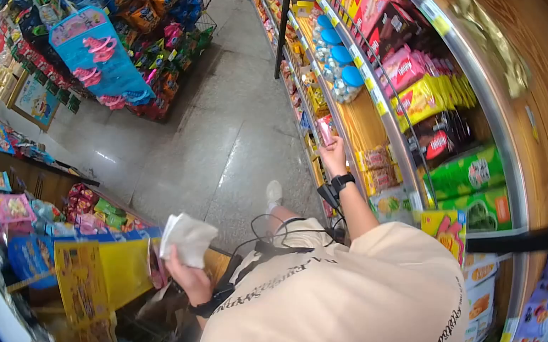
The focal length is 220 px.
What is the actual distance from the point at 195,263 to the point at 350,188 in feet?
1.212

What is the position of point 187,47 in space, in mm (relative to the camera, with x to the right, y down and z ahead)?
(-734, -1018, 1502)

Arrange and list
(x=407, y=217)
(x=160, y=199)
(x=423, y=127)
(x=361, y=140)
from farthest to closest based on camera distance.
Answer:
(x=160, y=199) > (x=361, y=140) > (x=407, y=217) > (x=423, y=127)

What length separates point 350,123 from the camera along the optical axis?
82.2 centimetres

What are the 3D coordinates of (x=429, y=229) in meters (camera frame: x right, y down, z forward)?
(0.359, 0.145, 0.400)

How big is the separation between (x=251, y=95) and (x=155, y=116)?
0.741 m

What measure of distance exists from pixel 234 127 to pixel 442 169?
1353mm

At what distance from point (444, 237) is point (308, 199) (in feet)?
3.672

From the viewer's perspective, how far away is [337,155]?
1.763ft

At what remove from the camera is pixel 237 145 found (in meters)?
1.488

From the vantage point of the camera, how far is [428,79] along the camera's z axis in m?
0.400

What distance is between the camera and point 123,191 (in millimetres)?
1367

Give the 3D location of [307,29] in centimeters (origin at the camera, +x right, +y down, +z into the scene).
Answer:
(16.7, -71.2, 92.3)

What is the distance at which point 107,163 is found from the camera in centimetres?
140.9

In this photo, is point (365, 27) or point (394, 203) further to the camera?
point (394, 203)

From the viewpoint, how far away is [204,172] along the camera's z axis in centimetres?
145.5

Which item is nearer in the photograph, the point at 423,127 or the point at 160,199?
the point at 423,127

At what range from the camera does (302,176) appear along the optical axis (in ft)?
4.957

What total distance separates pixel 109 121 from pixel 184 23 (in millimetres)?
1035

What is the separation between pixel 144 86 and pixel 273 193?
3.149 ft

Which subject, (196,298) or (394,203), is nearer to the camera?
(196,298)

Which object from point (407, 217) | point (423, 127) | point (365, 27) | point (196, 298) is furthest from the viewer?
point (407, 217)

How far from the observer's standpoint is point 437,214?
0.380m
